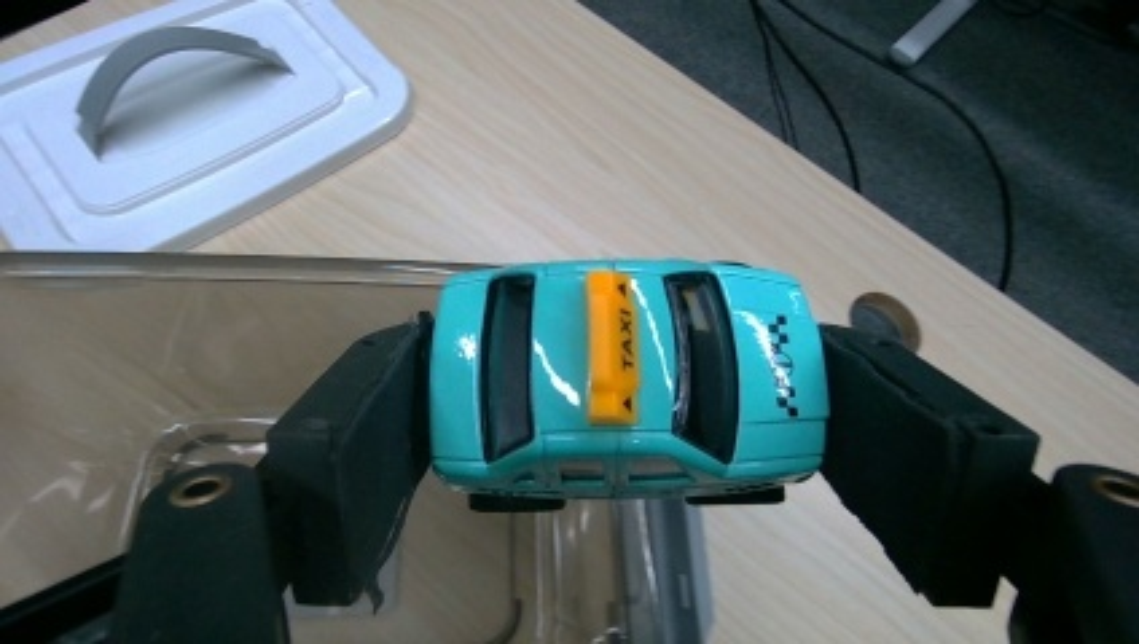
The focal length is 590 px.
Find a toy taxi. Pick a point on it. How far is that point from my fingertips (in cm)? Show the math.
Where the fingertips would meet: at (614, 355), depth ≈ 11.2 cm
Toy taxi: at (624, 374), depth ≈ 7.9 cm
Ahead = object depth − fingertip depth = 7.9 − 11.2 = -3.3 cm
Right of the fingertips ≈ -0.1 cm
Down from the fingertips ≈ 0.1 cm
Total distance = √(ahead² + right² + down²) = √((-3.3)² + (-0.1)² + 0.1²) = 3.3 cm
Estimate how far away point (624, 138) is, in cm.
41.1
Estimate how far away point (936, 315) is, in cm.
38.8
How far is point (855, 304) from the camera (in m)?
0.38
